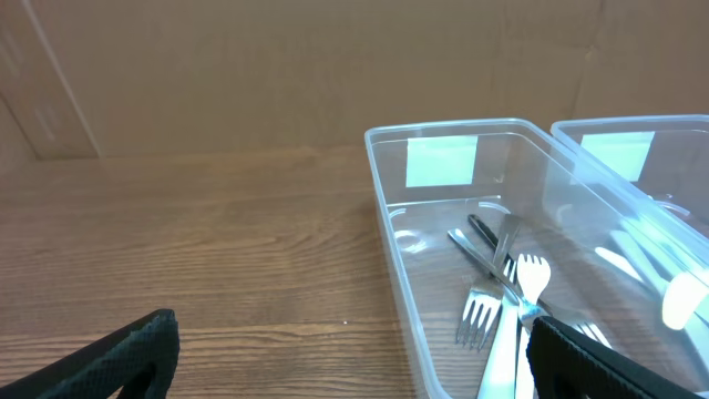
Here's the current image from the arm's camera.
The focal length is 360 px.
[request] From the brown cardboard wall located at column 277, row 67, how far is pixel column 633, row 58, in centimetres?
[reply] 55.0
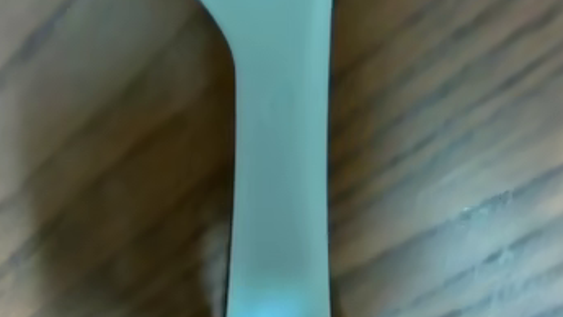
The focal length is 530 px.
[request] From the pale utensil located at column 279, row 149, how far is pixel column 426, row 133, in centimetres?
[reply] 2.1
